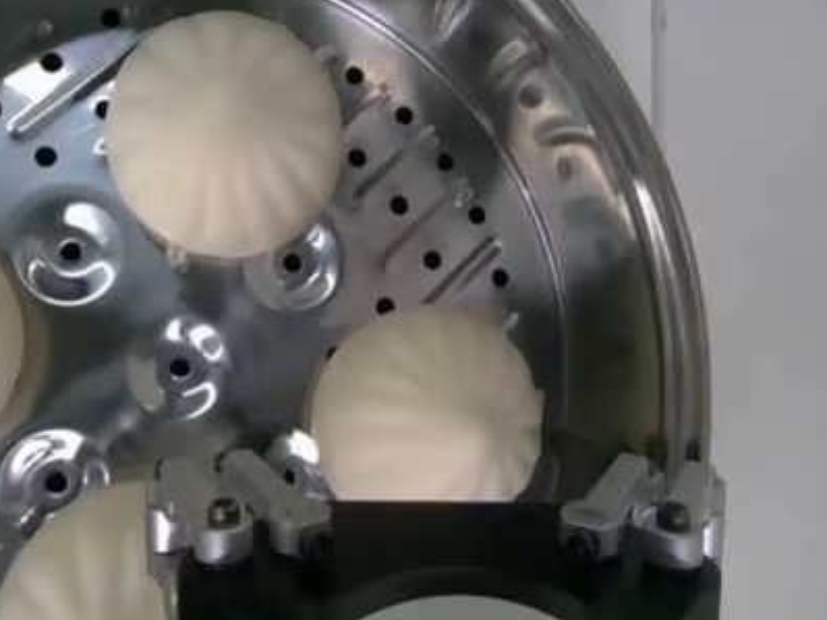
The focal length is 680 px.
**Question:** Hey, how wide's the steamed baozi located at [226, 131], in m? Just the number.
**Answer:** 0.071

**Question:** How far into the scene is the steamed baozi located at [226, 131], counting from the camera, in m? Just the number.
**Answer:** 0.192

